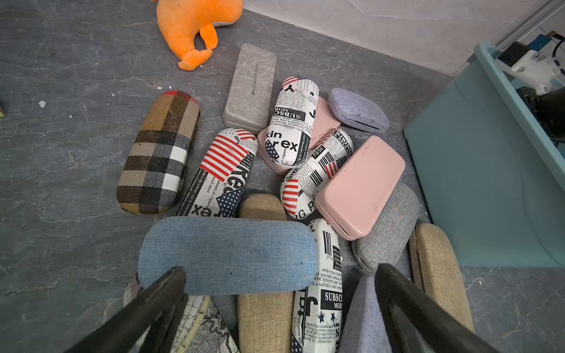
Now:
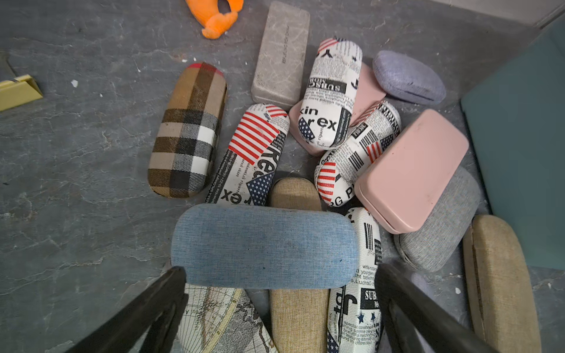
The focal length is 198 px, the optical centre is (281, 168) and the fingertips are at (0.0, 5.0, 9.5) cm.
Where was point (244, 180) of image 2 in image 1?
[214, 196]
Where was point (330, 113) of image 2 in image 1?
[292, 136]
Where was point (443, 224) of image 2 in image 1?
[390, 231]
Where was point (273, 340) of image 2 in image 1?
[240, 350]
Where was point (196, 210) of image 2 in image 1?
[166, 222]
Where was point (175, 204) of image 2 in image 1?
[143, 221]
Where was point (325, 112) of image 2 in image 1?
[288, 136]
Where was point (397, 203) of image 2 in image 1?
[349, 212]
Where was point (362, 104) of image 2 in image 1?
[321, 131]
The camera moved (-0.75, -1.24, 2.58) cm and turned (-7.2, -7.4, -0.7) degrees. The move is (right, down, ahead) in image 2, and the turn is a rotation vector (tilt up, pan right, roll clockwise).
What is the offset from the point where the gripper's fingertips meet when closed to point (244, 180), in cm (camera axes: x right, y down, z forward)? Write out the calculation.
In image 1: (214, 196)
Lens distortion: small, but non-square pixels can throw off triangulation
Depth ≈ 20.7 cm
Right of the camera = (x - centre x) * depth / focal length = (244 - 281) * 20.7 / 198 = -3.9 cm
Down from the camera = (y - centre y) * depth / focal length = (180 - 168) * 20.7 / 198 = 1.3 cm
From the fingertips = (right, down, depth) - fingertips = (-3.9, 1.3, 20.7) - (0.0, 5.0, 9.5) = (-3.9, -3.7, 11.2) cm
Is that point where the fingertips would close? no
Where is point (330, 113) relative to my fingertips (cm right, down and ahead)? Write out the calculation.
In image 1: (292, 136)
Lens distortion: small
With the camera's turn undone = (292, 136) rotated by (7.2, 7.4, 0.7) degrees = (319, 109)
Disparity in x = 319 - 330 = -11 px
Pixels from centre = 319 - 281 = 38 px
Depth = (focal length * move right - pixels from centre * move ahead) / disparity = (198 * (-0.75) - 38 * 2.58) / (-11) = (-148.5 - 98.04) / (-11) = -246.54 / (-11) = 22.4 cm
Right of the camera ≈ 5.5 cm
Down from the camera ≈ -5.9 cm
From the fingertips = (right, down, depth) - fingertips = (5.5, -5.9, 22.4) - (0.0, 5.0, 9.5) = (5.5, -10.9, 12.9) cm
Is that point where the fingertips would close? no
